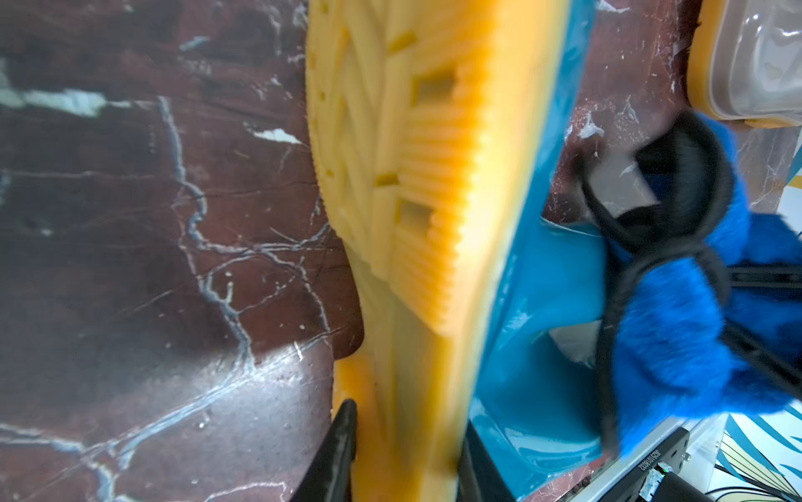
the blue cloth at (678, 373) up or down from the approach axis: down
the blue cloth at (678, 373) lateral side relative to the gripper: right
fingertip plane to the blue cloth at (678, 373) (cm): 3.4
